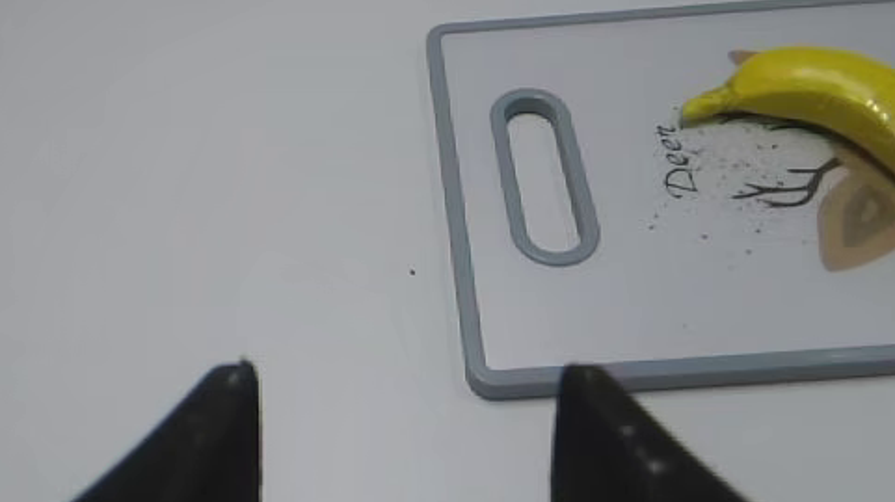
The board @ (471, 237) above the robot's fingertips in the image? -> yes
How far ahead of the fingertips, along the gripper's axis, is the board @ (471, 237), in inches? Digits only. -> 11.3
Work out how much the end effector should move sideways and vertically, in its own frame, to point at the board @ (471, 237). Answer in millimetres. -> right: 34, down: 95
